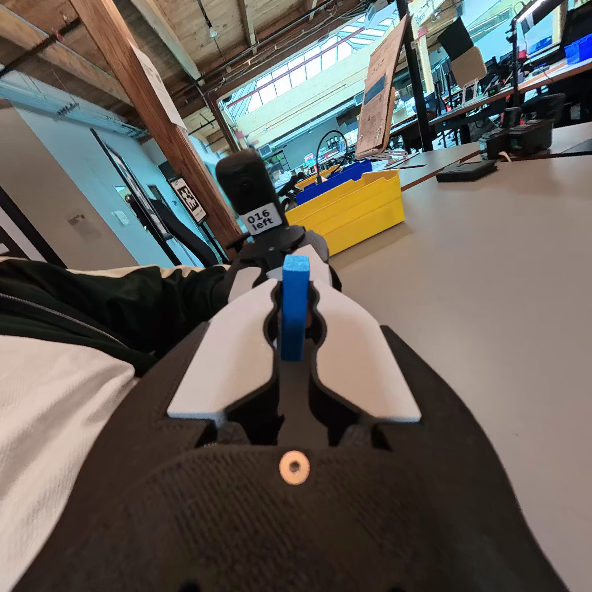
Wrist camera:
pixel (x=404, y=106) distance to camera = 4.766m
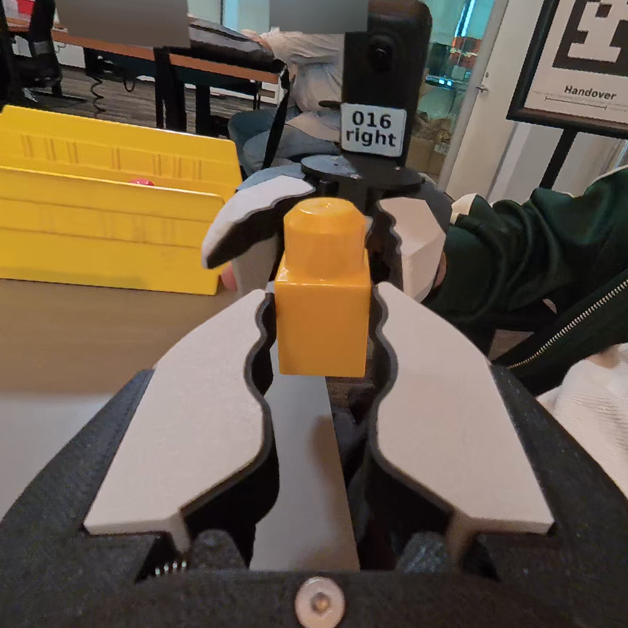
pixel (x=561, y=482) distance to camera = 0.067m
